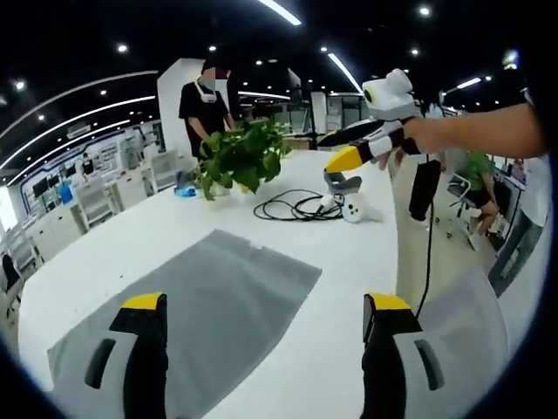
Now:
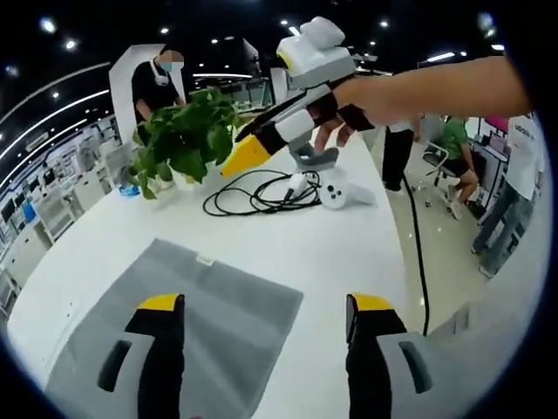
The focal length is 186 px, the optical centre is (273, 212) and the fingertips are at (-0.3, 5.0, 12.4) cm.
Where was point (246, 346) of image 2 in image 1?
[279, 298]
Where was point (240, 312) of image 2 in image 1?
[278, 277]
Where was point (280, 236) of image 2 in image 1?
[311, 236]
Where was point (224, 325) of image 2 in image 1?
[266, 284]
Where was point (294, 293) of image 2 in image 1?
[316, 269]
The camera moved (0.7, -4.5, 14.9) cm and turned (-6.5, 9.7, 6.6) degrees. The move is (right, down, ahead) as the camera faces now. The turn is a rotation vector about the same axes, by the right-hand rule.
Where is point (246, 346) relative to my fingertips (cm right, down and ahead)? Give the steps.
Match in image 1: (279, 298)
Lens distortion: too large to triangulate
Depth by eye ≈ 18.5 cm
Right of the camera ≈ -3.3 cm
Down from the camera ≈ 16.7 cm
From the fingertips = (right, down, depth) - fingertips = (-3.3, 16.7, 18.5) - (-0.3, 5.0, 12.4) = (-3.0, 11.7, 6.1) cm
Is that point where the fingertips would close? no
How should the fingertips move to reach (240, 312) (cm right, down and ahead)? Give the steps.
Match in image 1: (278, 277)
Lens distortion: too large to triangulate
Depth by eye ≈ 22.7 cm
Right of the camera ≈ -4.5 cm
Down from the camera ≈ 13.8 cm
From the fingertips = (right, down, depth) - fingertips = (-4.5, 13.8, 22.7) - (-0.3, 5.0, 12.4) = (-4.2, 8.8, 10.3) cm
Is that point where the fingertips would close? no
